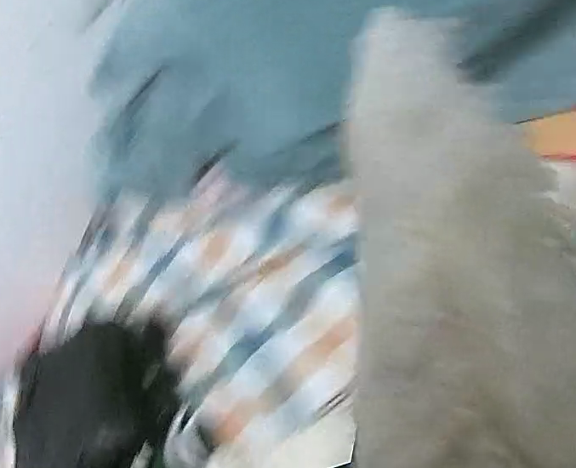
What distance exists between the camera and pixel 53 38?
947 mm

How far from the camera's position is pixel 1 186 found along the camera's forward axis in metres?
0.998

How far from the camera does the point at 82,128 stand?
102.0 centimetres

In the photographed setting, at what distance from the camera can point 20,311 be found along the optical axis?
107.5 centimetres

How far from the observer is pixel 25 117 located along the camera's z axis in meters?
0.975

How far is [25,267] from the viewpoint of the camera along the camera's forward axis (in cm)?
105.7

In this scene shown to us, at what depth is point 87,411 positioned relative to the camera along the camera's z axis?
494mm

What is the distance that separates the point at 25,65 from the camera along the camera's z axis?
94.5cm

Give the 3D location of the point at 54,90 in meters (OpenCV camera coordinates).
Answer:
(-0.495, -0.301, 0.979)

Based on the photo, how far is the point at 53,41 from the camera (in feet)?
3.114
